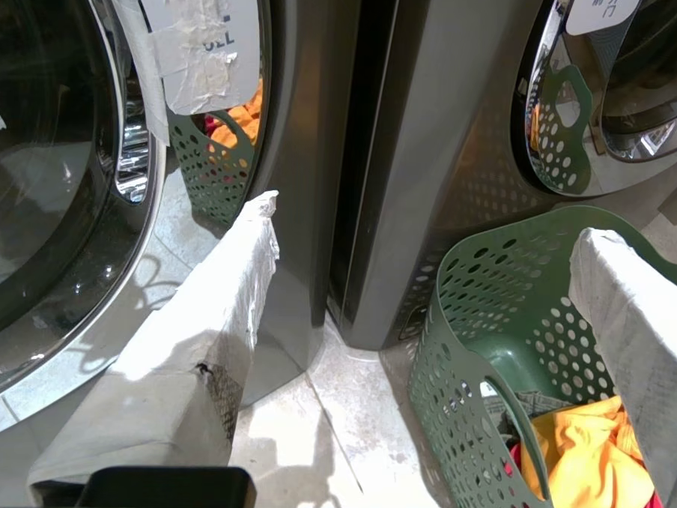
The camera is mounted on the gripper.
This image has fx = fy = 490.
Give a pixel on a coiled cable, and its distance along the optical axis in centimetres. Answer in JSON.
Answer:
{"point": null, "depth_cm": null}
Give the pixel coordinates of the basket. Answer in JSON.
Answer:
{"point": [493, 282]}
